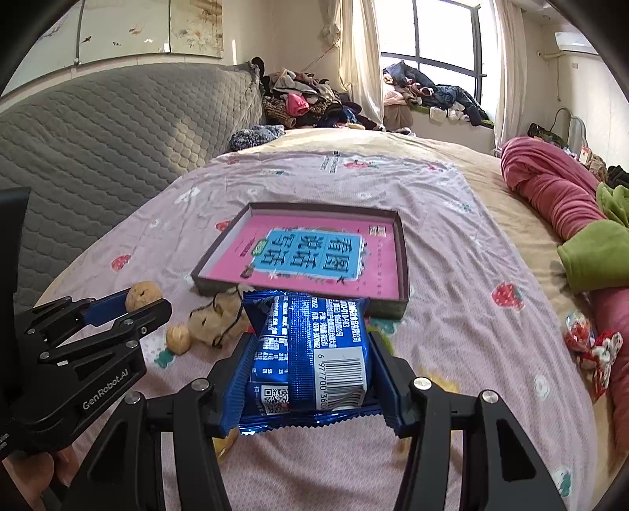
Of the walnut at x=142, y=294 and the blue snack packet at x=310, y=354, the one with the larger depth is the walnut.
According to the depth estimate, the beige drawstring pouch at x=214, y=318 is 0.233 m from the camera.
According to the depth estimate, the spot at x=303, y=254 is 0.390 m from the camera.
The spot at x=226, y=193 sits 0.591 m from the camera.
